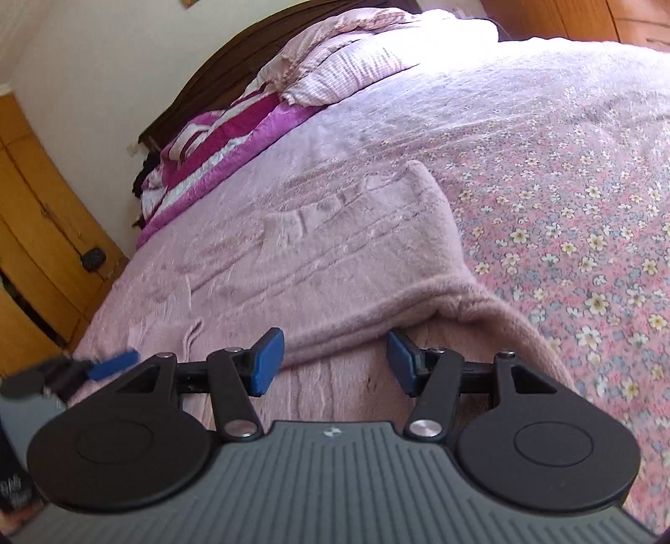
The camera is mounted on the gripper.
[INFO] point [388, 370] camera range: 149 millimetres
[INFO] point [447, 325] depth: 149 millimetres
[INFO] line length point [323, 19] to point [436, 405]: 2241 millimetres
